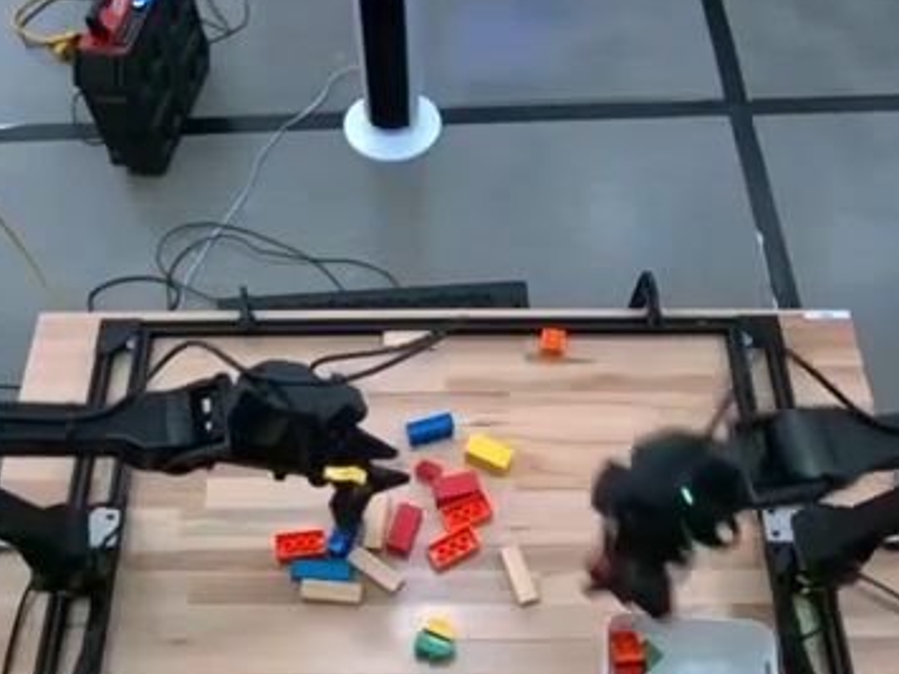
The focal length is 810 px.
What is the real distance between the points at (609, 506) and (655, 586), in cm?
7.9
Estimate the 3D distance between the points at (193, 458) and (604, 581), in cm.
40.8
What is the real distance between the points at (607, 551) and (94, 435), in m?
0.503
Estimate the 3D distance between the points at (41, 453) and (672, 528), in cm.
56.9
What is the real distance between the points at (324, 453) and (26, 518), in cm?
33.0
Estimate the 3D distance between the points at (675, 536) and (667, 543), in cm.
1.1
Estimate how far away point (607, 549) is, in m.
0.817
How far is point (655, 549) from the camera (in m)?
0.745
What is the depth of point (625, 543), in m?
0.811
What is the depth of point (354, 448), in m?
0.897
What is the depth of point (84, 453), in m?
0.729
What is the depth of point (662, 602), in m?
0.696
